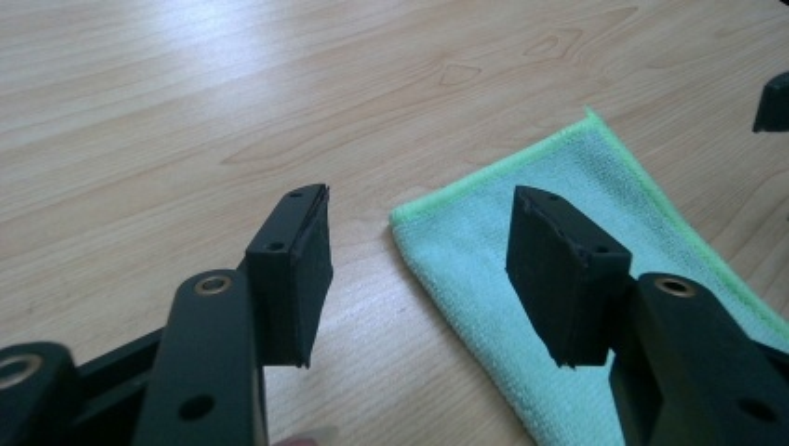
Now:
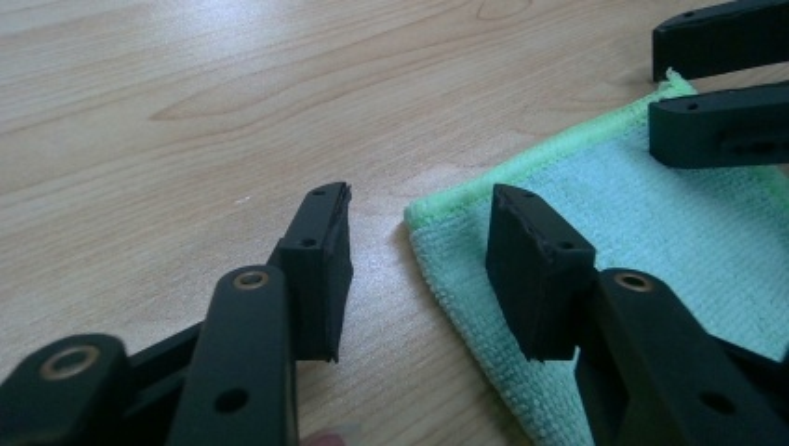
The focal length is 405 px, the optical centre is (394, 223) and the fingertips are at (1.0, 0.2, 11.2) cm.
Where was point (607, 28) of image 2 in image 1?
[537, 87]
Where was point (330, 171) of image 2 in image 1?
[339, 193]
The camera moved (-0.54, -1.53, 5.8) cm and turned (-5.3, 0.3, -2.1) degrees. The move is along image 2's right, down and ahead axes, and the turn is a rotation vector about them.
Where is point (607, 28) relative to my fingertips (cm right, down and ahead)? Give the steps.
Match in image 1: (537, 87)
Lens distortion: small
With the camera's turn undone = (537, 87) rotated by (5.3, -0.3, 2.1) degrees = (545, 50)
Shift in x = 545 − 607 = -62 px
Pixels from centre = 545 − 394 = 151 px
Depth = (focal length × move right − pixels from centre × move ahead) / shift = (405 × (-0.54) − 151 × 5.8) / (-62) = (-218.7 − 875.8) / (-62) = -1094.5 / (-62) = 17.7 cm
Right of the camera = (x − centre x) × depth / focal length = (607 − 394) × 17.7 / 405 = 9.3 cm
Down from the camera = (y − centre y) × depth / focal length = (28 − 223) × 17.7 / 405 = -8.5 cm
From the fingertips = (right, down, depth) − fingertips = (9.3, -8.5, 17.7) − (1.0, 0.2, 11.2) = (8.3, -8.7, 6.5) cm
Between the fingers? no
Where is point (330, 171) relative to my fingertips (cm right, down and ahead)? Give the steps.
Match in image 1: (339, 193)
Lens distortion: small
With the camera's turn undone = (339, 193) rotated by (5.3, -0.3, 2.1) degrees = (338, 153)
Shift in y = 153 − 171 = -18 px
Pixels from centre = 153 − 223 = -70 px
Depth = (focal length × move down − pixels from centre × move ahead) / shift = (405 × (-1.53) − (-70) × 5.8) / (-18) = (-619.65 − (-406)) / (-18) = -213.65 / (-18) = 11.9 cm
Right of the camera = (x − centre x) × depth / focal length = (330 − 394) × 11.9 / 405 = -1.9 cm
Down from the camera = (y − centre y) × depth / focal length = (171 − 223) × 11.9 / 405 = -1.5 cm
From the fingertips = (right, down, depth) − fingertips = (-1.9, -1.5, 11.9) − (1.0, 0.2, 11.2) = (-2.9, -1.7, 0.7) cm
Between the fingers? maybe
